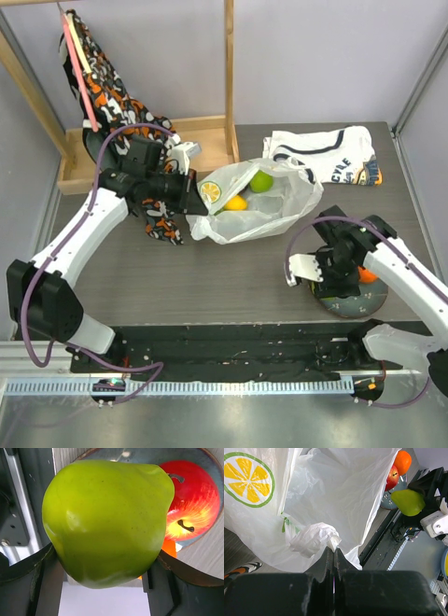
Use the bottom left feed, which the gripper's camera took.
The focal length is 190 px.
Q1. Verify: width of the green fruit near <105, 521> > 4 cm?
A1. Yep

